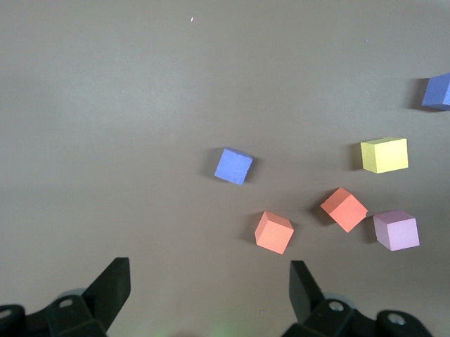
> The blue block near (235, 163) or the purple block near (396, 227): which is wider in real life?
purple block
> Assuming the orange cube near (274, 232) stays put, should the yellow foam cube near (384, 154) be carried down or up in the picture to reach it?
down
> Determine whether the orange cube near (274, 232) is down or up from the blue block near (235, 163) in the image.
down
> As the image shows it, is the purple block near (396, 227) left or right of the orange cube near (274, 232)?
right
> which way does the yellow foam cube near (384, 154) need to move to get to the blue block near (235, 163)? left or right?
left
> Tell me whether the purple block near (396, 227) needs to go down or up in the image to reach the blue block near (235, 163).
up
